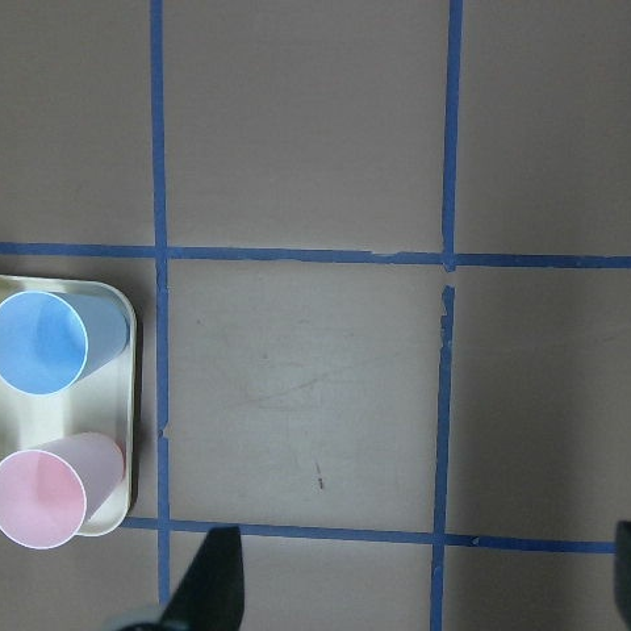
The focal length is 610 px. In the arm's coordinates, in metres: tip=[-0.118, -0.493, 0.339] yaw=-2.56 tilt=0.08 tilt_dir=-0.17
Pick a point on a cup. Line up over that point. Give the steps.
Cup: at (49, 341)
Going straight down, the gripper lands at: (420, 360)
Error right in the image ~ -0.302 m
Error up in the image ~ 0.024 m
Image right, in the arm's axes = (cos(yaw), sin(yaw)) = (cos(-2.56), sin(-2.56)) = (-0.836, -0.549)
Image up, in the arm's axes = (-sin(yaw), cos(yaw)) = (0.549, -0.836)
Move = error right * image right + error up * image up = -0.302 * (-0.836, -0.549) + 0.024 * (0.549, -0.836) = (0.266, 0.146) m
Goal = tip + move = (-0.118, -0.493) + (0.266, 0.146) = (0.148, -0.347) m
Distance to move = sqrt(0.266**2 + 0.146**2) = 0.303 m
Lined up already (within 0.02 m)? 0.303 >= 0.02, so no
